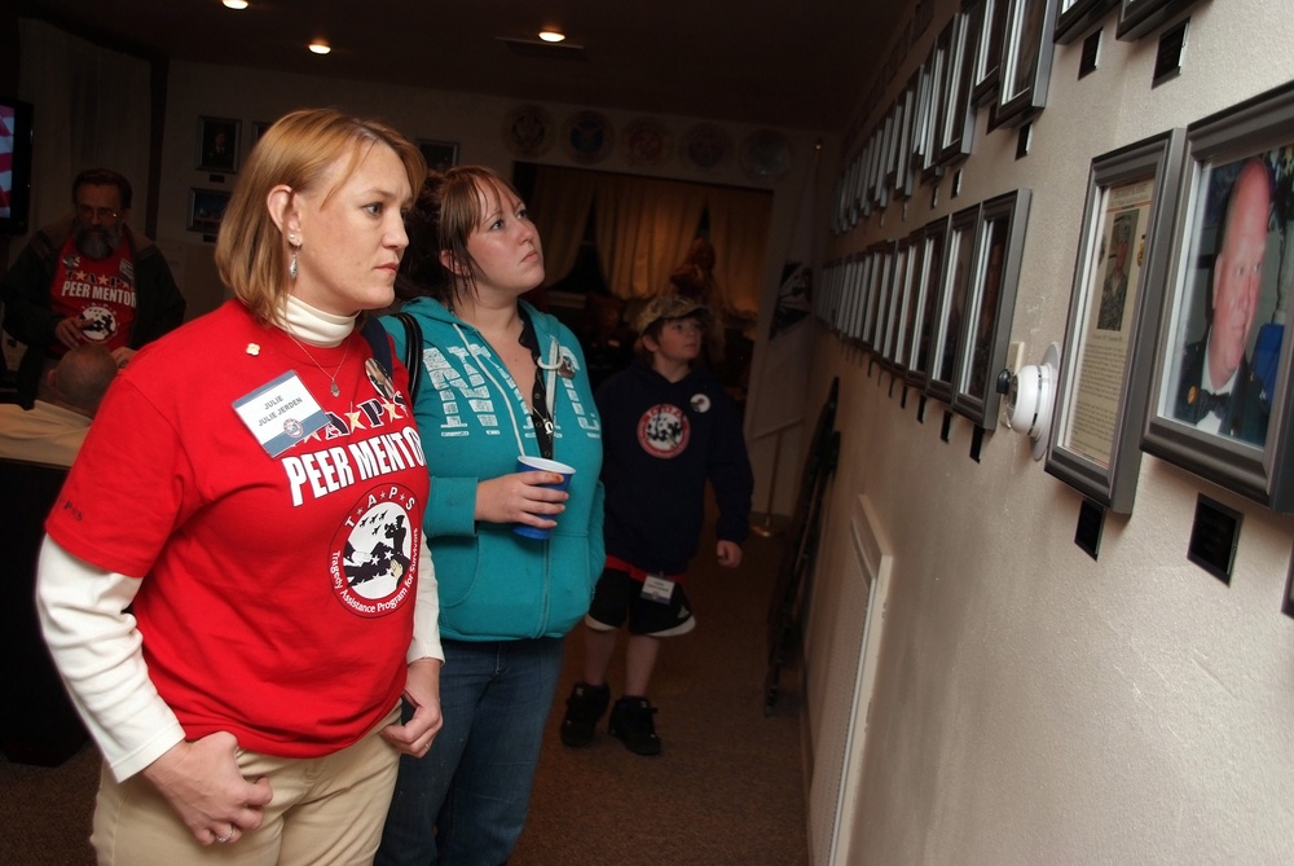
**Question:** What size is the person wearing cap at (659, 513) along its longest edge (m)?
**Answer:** 1.16

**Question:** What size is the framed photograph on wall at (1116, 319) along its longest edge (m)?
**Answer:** 0.38

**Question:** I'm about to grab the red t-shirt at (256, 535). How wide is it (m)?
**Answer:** 0.55

